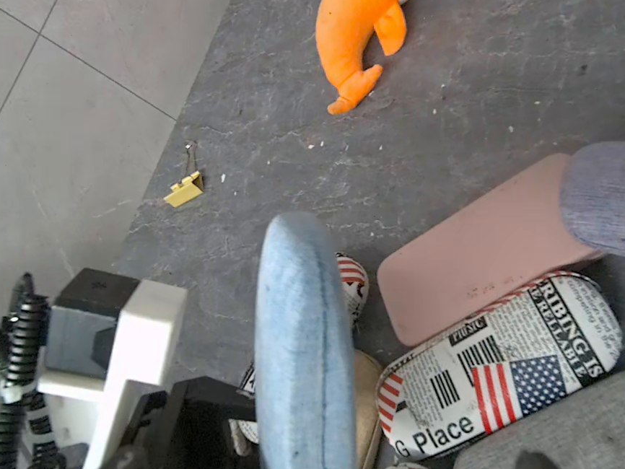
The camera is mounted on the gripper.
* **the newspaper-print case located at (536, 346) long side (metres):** 0.16
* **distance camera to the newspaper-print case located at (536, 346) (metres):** 0.29
